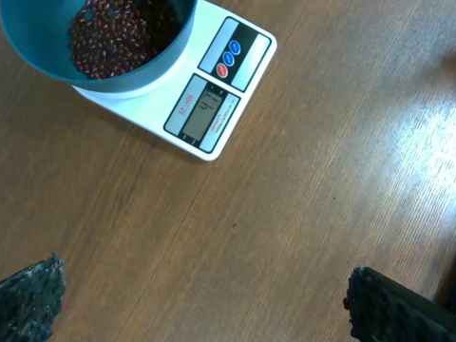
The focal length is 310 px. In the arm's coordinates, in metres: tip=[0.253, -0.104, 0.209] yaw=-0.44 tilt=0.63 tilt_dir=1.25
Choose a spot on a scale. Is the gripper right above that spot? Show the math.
Scale: at (216, 100)
Where the gripper would land: (228, 242)
Gap right in the picture ≈ -0.012 m
Gap up in the picture ≈ 0.143 m
Picture right, in the arm's axes = (cos(yaw), sin(yaw)) = (cos(-0.44), sin(-0.44)) = (0.905, -0.426)
Picture up, in the arm's axes = (-sin(yaw), cos(yaw)) = (0.426, 0.905)
Move = gap right * picture right + gap up * picture up = -0.012 * (0.905, -0.426) + 0.143 * (0.426, 0.905) = (0.050, 0.135) m
Goal = tip + move = (0.253, -0.104) + (0.050, 0.135) = (0.303, 0.031) m
Length of the move = sqrt(0.050^2 + 0.135^2) = 0.144 m
Lined up (within 0.02 m)? 0.144 >= 0.02, so no
